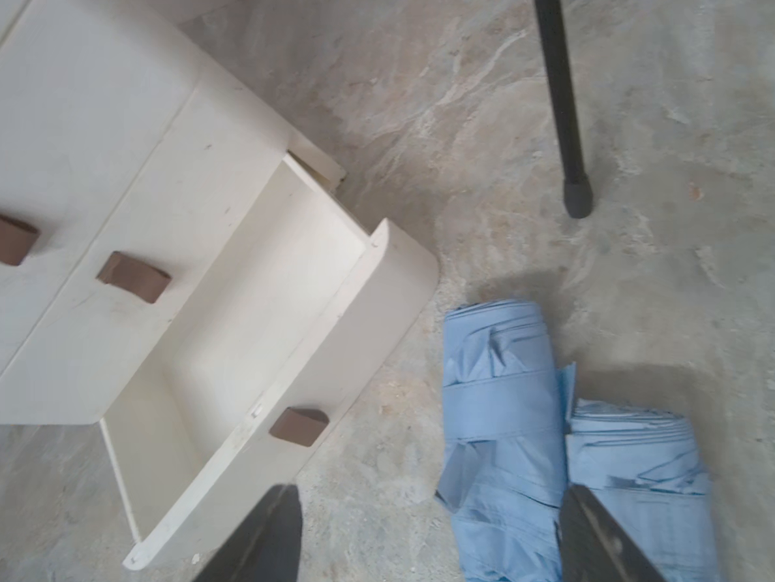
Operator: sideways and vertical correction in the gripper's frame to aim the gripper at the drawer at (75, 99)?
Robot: 18.1 centimetres to the left, 5.2 centimetres up
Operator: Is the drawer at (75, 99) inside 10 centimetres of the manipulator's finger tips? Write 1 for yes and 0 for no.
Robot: 0
